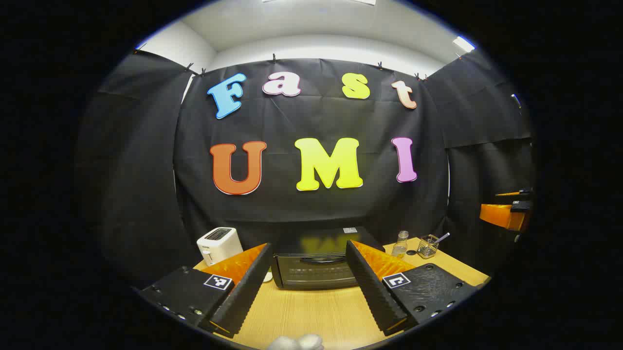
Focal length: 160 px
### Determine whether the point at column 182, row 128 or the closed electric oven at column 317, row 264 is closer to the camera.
The closed electric oven at column 317, row 264

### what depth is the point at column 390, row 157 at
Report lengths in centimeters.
Approx. 76.0 cm

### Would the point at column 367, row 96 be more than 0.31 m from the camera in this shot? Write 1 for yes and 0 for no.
1

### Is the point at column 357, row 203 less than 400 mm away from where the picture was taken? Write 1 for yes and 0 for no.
0

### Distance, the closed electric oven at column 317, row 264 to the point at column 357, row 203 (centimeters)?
Approx. 44.9 cm

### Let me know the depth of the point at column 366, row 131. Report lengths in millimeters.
Approx. 766 mm

